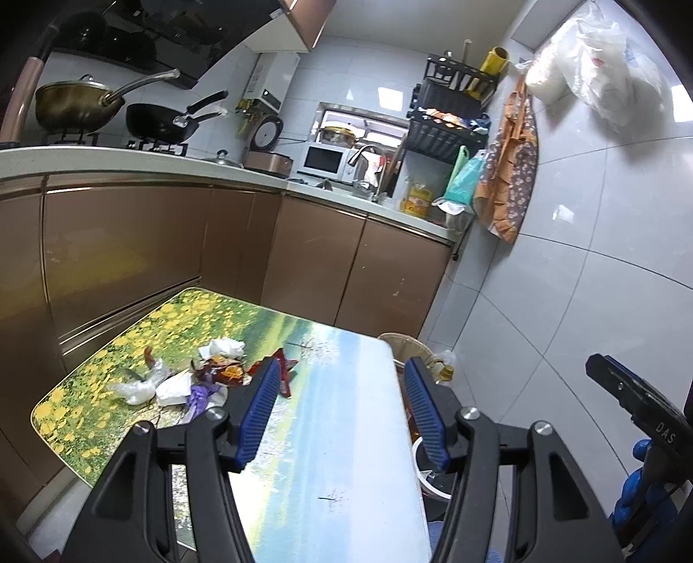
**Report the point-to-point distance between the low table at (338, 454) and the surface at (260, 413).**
~0.316 m

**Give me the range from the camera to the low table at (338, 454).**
~0.335 m

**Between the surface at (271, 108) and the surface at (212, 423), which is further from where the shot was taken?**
the surface at (271, 108)

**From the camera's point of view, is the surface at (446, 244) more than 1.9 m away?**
no

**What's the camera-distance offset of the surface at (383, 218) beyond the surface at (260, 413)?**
~1.165 m

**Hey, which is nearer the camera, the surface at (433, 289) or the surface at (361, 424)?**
the surface at (361, 424)

